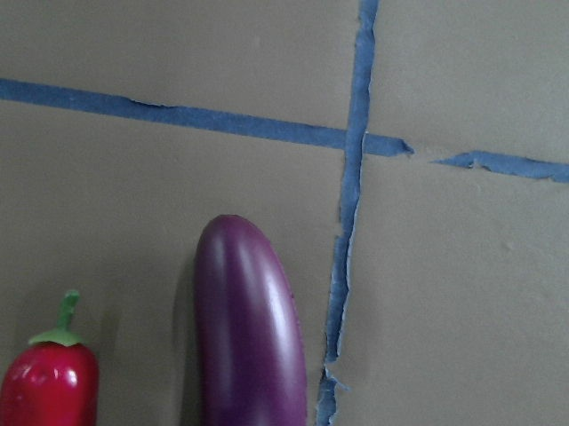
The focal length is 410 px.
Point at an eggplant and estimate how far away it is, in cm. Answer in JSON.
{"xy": [250, 339], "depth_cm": 15.4}
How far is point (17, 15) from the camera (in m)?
0.196
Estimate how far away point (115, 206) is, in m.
0.190
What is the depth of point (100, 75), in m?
0.196
